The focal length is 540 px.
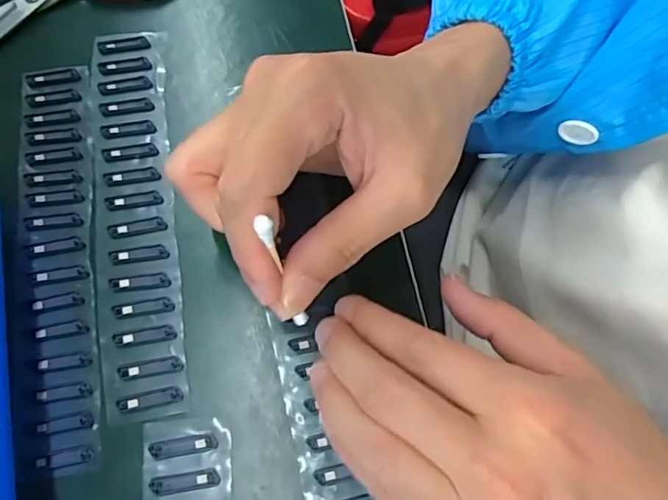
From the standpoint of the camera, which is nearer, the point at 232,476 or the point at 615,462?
the point at 615,462

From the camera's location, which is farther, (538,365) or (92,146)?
(92,146)

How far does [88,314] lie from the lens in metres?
0.24

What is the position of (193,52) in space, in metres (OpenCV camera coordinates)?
(-0.076, -0.107, 0.293)

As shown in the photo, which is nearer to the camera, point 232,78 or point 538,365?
point 538,365

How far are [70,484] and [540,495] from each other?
0.18 m

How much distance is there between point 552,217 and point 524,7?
12.8cm

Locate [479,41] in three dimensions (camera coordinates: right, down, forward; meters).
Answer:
(0.064, -0.091, 0.238)

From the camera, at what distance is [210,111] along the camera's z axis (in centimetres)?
28.2

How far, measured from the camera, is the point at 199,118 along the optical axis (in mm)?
280

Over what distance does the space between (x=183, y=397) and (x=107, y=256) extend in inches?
2.96

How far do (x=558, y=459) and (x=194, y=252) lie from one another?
0.568ft

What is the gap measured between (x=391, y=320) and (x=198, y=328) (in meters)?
0.09

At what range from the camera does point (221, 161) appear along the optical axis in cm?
20.6

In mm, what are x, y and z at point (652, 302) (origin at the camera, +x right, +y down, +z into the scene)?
(132, 22, 226)

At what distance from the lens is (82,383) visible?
0.23 m

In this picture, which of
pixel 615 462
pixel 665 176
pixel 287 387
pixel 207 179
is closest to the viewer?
pixel 615 462

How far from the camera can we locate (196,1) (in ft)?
1.00

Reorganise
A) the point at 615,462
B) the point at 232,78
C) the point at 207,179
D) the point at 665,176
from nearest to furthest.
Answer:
the point at 615,462 < the point at 207,179 < the point at 665,176 < the point at 232,78

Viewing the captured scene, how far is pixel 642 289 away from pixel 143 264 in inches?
8.75

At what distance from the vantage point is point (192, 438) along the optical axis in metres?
0.23

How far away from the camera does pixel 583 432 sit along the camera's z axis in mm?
171

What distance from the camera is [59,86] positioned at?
0.28m
